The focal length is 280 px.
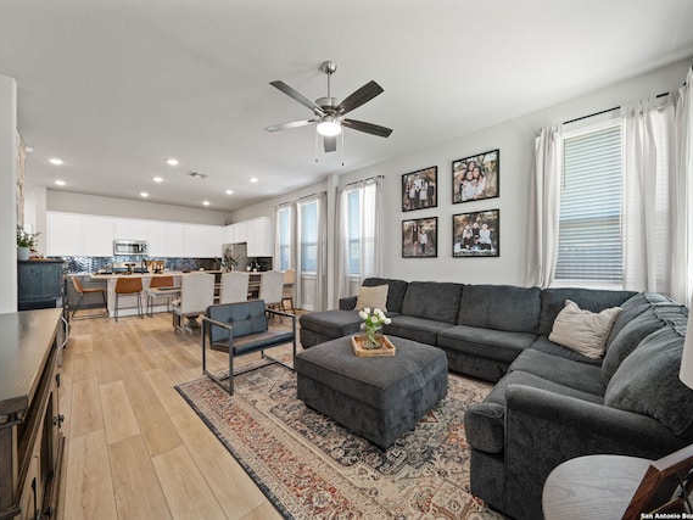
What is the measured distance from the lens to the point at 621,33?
200cm

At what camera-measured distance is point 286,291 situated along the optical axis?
19.4 ft

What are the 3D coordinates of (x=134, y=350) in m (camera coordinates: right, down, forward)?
(-2.73, 1.16, 3.76)

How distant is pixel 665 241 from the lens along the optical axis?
2.34 m

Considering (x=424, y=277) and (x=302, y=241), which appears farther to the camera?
(x=302, y=241)

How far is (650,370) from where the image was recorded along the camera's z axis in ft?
3.43

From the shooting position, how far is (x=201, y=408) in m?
2.29

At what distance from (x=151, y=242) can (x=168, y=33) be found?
21.7 feet

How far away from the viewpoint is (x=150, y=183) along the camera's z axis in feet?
19.7

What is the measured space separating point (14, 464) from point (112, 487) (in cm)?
127

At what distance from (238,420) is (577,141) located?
4.07 metres

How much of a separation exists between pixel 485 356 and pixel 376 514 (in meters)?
1.72

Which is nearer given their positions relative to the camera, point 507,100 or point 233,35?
point 233,35

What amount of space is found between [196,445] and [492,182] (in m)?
3.85

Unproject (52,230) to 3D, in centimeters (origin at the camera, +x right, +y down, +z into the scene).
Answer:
(-621, -62, 624)

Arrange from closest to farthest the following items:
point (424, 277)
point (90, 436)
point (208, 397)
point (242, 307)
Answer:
point (90, 436), point (208, 397), point (242, 307), point (424, 277)

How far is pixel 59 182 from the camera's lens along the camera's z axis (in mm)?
5898

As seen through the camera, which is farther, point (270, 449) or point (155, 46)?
point (155, 46)

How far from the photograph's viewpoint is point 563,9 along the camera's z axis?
1.80 meters

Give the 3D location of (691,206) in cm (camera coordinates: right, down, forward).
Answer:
(260, -40, 205)

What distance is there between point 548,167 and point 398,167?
211 centimetres

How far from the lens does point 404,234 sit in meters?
4.44

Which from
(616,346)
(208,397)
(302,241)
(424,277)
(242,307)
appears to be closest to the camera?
(616,346)
